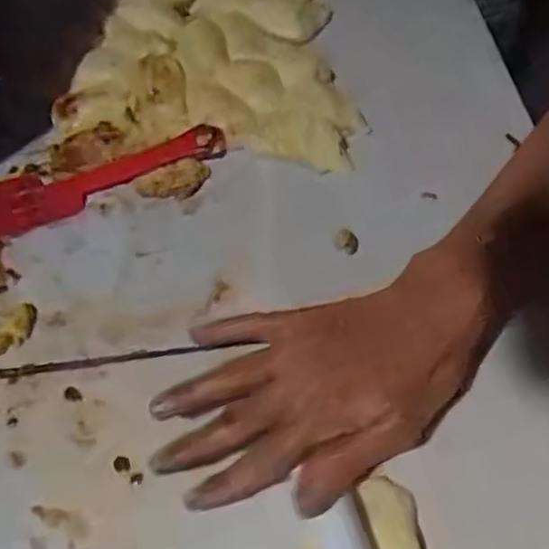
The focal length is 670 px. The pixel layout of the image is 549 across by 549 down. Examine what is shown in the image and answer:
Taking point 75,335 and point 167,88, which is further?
point 167,88

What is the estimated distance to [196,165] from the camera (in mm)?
487

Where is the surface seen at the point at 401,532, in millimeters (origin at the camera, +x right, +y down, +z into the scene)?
(64, 130, 339)

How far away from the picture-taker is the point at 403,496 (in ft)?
1.15

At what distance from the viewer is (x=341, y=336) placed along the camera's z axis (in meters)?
0.35

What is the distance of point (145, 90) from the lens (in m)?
0.51

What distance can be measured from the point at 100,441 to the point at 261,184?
208mm

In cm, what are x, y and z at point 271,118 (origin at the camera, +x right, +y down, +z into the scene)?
(-0.2, -11.7, 49.9)

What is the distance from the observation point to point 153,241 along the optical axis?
457mm

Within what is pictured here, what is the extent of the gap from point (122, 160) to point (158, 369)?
169mm

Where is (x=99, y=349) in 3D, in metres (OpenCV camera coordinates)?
(-0.108, 0.046, 0.413)

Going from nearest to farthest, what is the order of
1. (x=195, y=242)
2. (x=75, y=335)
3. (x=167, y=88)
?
(x=75, y=335)
(x=195, y=242)
(x=167, y=88)

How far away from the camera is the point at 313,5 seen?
0.58 metres

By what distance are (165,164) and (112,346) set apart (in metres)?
0.15

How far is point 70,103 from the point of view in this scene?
0.51 m

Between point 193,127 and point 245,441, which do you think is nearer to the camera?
point 245,441

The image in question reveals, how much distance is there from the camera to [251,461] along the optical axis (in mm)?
335

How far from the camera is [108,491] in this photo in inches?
14.37

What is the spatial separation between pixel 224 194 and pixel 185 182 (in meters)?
0.03

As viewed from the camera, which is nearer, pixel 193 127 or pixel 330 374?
pixel 330 374

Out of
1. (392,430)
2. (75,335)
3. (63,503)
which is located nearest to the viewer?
(392,430)

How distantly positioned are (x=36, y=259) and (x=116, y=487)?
0.560 feet

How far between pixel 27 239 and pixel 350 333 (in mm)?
245
